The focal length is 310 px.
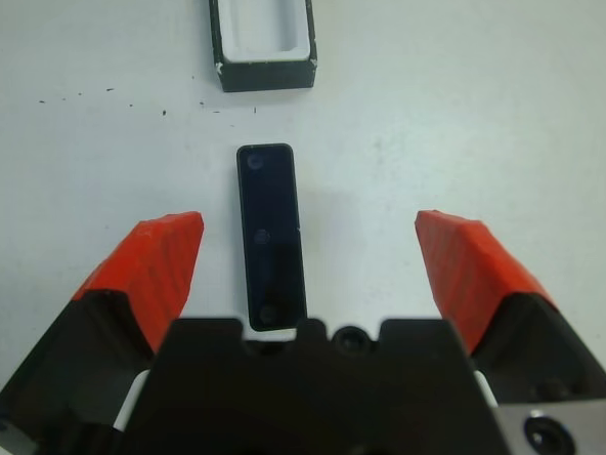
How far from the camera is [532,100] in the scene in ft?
0.545

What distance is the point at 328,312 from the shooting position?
15.2 centimetres

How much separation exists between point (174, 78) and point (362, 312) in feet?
0.504

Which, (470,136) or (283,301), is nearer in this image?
(283,301)

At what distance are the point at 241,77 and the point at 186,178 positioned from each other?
2.20 inches

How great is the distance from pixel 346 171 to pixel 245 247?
0.065m

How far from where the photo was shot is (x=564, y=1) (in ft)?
0.568

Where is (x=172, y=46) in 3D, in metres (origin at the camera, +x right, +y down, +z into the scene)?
(-0.067, -0.093, 0.165)

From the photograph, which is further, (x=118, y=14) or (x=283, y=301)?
(x=118, y=14)

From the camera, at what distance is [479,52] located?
16.8 cm

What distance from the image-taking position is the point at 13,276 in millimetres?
150

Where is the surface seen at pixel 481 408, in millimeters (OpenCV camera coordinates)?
(28, 28, 45)

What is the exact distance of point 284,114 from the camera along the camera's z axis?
162mm

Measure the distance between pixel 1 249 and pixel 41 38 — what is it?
11.1 centimetres

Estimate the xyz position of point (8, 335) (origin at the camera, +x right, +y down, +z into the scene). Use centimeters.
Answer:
(-14.5, 5.3, 14.7)

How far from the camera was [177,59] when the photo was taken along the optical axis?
0.164 m

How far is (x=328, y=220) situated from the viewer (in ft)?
0.514

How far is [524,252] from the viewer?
15.7cm

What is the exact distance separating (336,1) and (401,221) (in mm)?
122

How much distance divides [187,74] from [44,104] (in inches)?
2.94
